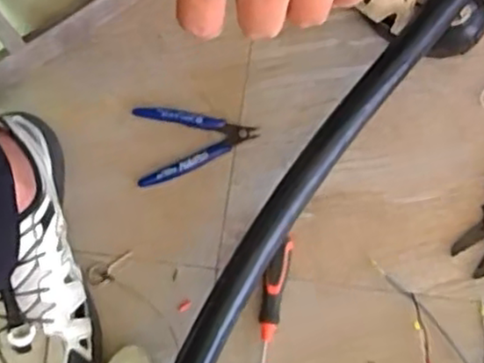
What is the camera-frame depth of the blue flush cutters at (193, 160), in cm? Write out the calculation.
Edges: (137, 185), (257, 130)
True span across the line of sight ~ 12.7 cm
Apparent span = sqrt((257 - 137)**2 + (185 - 130)**2) = 132 px
Focal length ~ 690 px
Distance = focal length * true span / apparent span = 690 * 12.7 / 132 = 66.4 cm
